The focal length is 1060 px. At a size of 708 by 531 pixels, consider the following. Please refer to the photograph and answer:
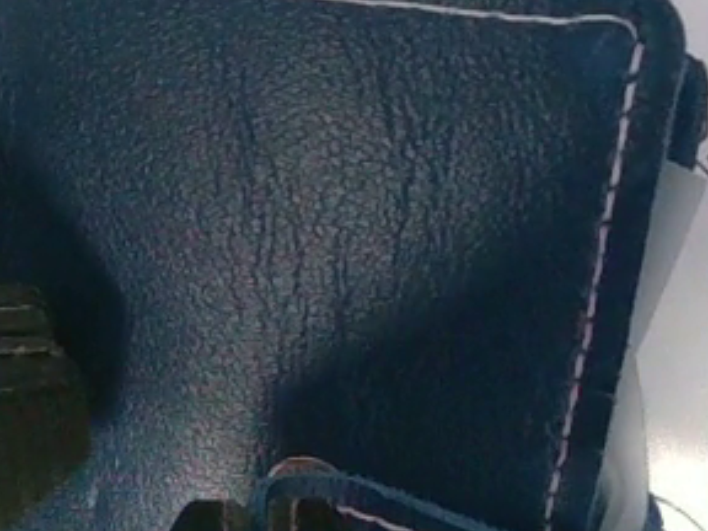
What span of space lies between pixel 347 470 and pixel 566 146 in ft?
0.121

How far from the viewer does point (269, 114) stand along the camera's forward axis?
92 mm

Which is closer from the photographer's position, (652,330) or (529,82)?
(529,82)

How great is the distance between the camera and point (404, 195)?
0.297 ft

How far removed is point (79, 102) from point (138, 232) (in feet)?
0.045

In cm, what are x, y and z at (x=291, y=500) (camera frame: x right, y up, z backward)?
(-0.6, -2.0, -9.2)

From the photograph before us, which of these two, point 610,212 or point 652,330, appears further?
point 652,330

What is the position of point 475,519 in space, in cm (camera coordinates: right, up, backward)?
(1.0, -2.3, -9.8)

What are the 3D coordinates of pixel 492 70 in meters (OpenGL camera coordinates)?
(0.011, 0.016, -0.085)

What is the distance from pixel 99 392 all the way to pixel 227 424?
0.014 meters

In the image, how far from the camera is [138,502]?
11.0cm

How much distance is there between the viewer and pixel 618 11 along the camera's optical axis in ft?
0.268

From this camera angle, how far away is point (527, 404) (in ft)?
0.306

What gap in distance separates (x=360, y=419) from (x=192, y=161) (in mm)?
28

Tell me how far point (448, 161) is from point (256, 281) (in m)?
0.022

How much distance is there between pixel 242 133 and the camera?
9.3 centimetres

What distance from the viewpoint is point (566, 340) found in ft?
0.296

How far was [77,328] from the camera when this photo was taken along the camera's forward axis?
10.5cm

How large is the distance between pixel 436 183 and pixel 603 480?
30mm

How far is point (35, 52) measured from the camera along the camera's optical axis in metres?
0.097
